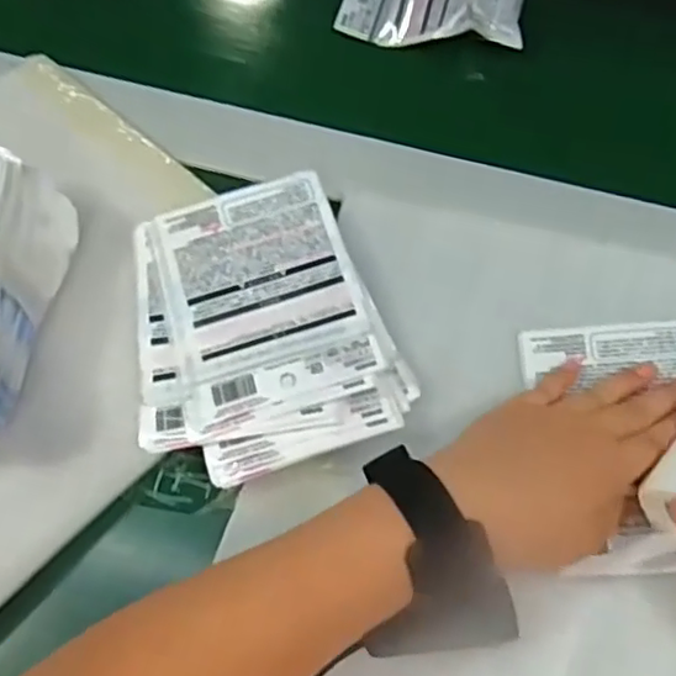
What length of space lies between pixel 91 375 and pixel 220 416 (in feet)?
0.273

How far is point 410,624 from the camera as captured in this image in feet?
1.020

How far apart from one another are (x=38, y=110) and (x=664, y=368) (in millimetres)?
408

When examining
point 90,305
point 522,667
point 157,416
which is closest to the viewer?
point 522,667

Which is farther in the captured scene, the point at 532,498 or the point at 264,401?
the point at 264,401

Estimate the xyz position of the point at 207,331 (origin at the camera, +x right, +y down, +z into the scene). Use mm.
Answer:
(-69, -2, 401)

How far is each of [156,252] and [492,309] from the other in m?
0.194

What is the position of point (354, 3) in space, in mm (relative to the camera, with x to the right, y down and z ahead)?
(14, -231, 542)

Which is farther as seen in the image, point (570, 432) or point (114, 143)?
point (114, 143)

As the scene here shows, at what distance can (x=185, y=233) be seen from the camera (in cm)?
43.2

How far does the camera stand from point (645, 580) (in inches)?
12.86

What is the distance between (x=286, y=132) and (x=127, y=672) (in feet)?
1.186

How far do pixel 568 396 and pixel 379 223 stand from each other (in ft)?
0.513

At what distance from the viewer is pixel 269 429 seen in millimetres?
367

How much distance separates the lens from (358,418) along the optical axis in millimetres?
367

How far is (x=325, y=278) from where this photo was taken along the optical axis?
40.9 cm

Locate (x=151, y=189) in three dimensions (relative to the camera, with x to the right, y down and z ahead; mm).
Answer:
(-115, -90, 482)

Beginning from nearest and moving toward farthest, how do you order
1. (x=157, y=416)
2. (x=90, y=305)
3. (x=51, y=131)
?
(x=157, y=416) < (x=90, y=305) < (x=51, y=131)

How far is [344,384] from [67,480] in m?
0.155

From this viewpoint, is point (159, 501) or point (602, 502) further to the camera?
point (159, 501)

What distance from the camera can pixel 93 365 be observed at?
40.6cm

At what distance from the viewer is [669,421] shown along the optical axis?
353 mm

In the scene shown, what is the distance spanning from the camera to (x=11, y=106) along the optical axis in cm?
48.1
